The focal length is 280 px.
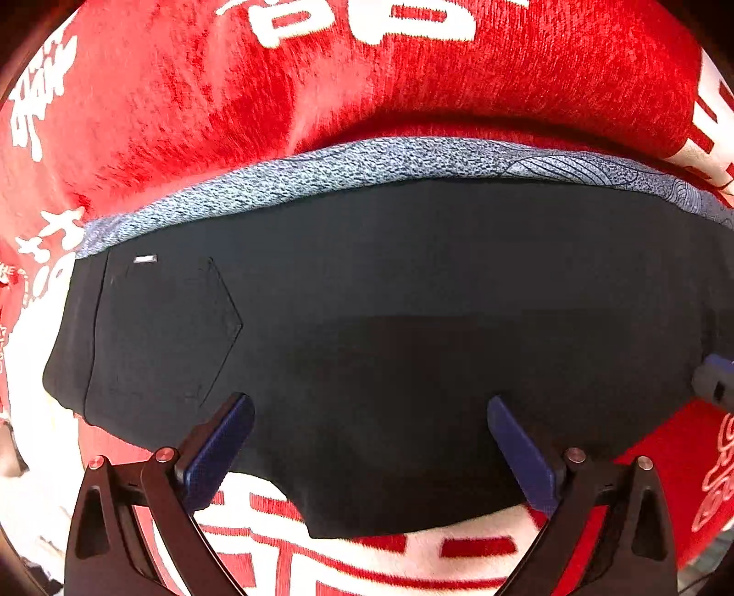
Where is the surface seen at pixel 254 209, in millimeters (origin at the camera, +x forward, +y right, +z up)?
(187, -82, 74)

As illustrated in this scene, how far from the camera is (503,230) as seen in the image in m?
0.156

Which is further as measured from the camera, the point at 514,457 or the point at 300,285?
the point at 300,285

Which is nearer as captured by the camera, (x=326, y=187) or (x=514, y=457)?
(x=514, y=457)

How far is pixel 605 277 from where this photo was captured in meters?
0.138

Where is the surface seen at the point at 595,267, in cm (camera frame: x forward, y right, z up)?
(14.1, 15.1, 2.8)

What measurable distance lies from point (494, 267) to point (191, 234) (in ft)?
0.723

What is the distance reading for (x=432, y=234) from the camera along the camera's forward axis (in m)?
0.161

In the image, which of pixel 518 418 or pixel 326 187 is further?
pixel 326 187

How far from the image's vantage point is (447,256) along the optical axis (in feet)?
0.513

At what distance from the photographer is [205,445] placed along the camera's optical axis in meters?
0.073

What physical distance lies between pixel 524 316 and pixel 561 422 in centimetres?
6.4

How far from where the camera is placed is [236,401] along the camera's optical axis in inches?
3.90

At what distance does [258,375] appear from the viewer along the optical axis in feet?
0.489

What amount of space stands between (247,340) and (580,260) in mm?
216

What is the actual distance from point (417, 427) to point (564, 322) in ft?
0.338

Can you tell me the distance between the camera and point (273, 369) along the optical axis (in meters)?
0.150

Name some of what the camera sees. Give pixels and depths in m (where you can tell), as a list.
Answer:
- small white tag (144, 258): 0.191 m
- blue-grey patterned band (367, 165)
- black pants (390, 321): 0.150 m
